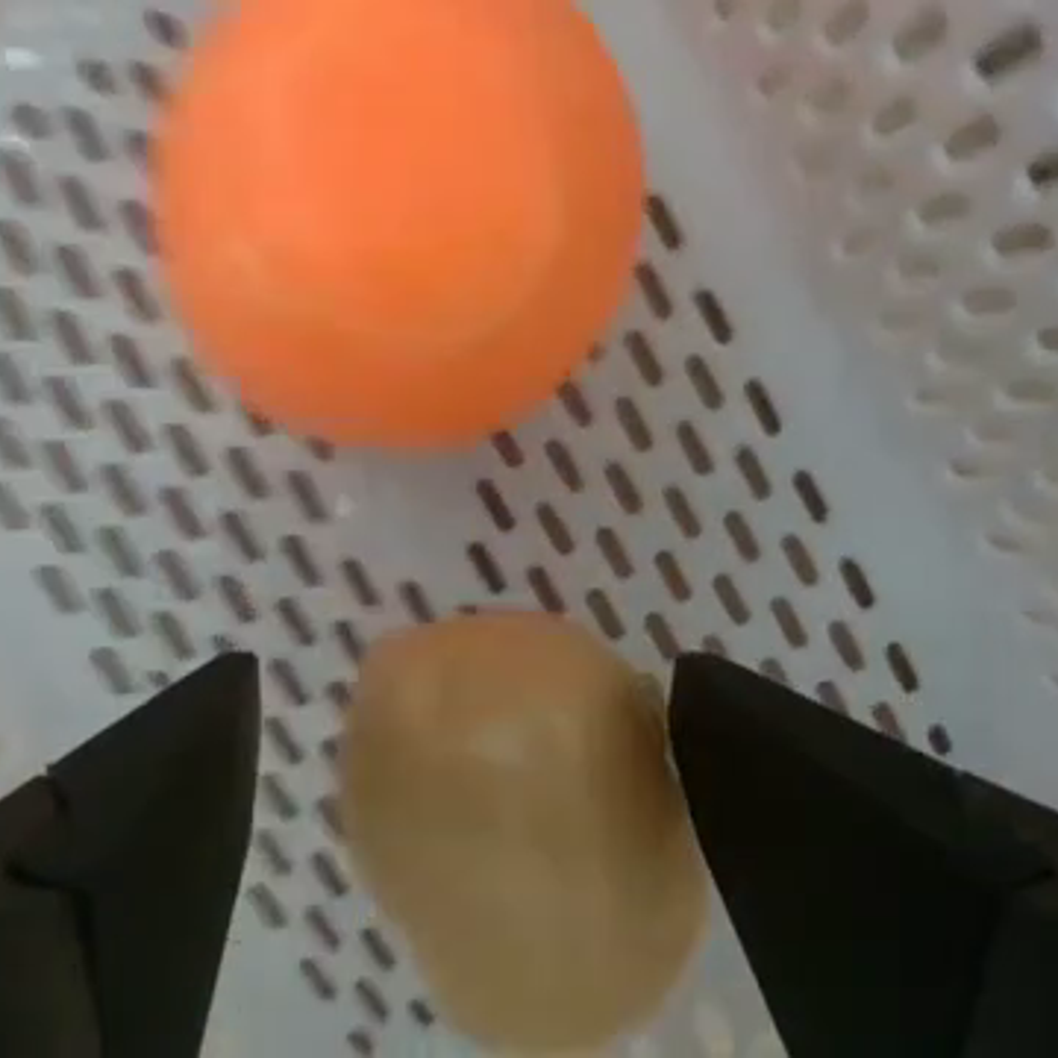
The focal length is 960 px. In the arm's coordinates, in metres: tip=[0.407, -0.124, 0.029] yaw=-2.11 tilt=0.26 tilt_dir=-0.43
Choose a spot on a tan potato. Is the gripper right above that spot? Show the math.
Tan potato: pixel (521, 839)
Going straight down, the gripper lands at: (477, 704)
Gap right in the picture ~ 0.005 m
Gap up in the picture ~ -0.014 m
Picture right, in the arm's axes = (cos(yaw), sin(yaw)) = (cos(-2.11), sin(-2.11)) = (-0.513, -0.858)
Picture up, in the arm's axes = (-sin(yaw), cos(yaw)) = (0.858, -0.513)
Move = gap right * picture right + gap up * picture up = 0.005 * (-0.513, -0.858) + (-0.014) * (0.858, -0.513) = (-0.015, 0.003) m
Target = tip + move = (0.407, -0.124) + (-0.015, 0.003) = (0.392, -0.121) m
Length of the move = sqrt((-0.015)**2 + 0.003**2) = 0.015 m
Lined up (within 0.02 m)? 0.015 < 0.02, so yes
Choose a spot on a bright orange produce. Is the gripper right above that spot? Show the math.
Bright orange produce: pixel (404, 151)
Going straight down, the gripper lands at: (477, 704)
Gap right in the picture ~ -0.007 m
Gap up in the picture ~ 0.055 m
Picture right, in the arm's axes = (cos(yaw), sin(yaw)) = (cos(-2.11), sin(-2.11)) = (-0.513, -0.858)
Picture up, in the arm's axes = (-sin(yaw), cos(yaw)) = (0.858, -0.513)
Move = gap right * picture right + gap up * picture up = -0.007 * (-0.513, -0.858) + 0.055 * (0.858, -0.513) = (0.051, -0.022) m
Target = tip + move = (0.407, -0.124) + (0.051, -0.022) = (0.458, -0.146) m
Length of the move = sqrt(0.051**2 + (-0.022)**2) = 0.056 m
Lined up (within 0.02 m)? 0.056 >= 0.02, so no
